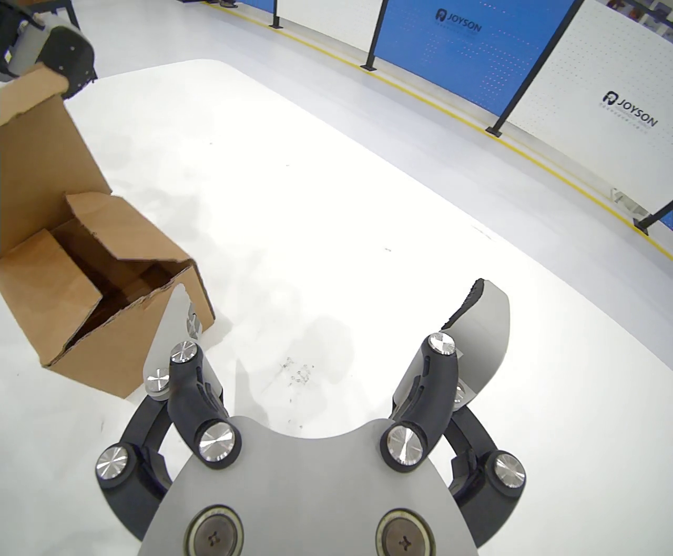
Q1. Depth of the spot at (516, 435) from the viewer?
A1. Estimated at 19.7 cm.

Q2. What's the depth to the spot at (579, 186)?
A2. 170.3 cm, roughly.

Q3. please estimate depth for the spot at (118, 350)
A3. 14.5 cm or so.

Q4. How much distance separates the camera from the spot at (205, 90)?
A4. 42.1 cm from the camera.

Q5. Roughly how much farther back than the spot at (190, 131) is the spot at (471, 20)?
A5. 129.0 cm farther.

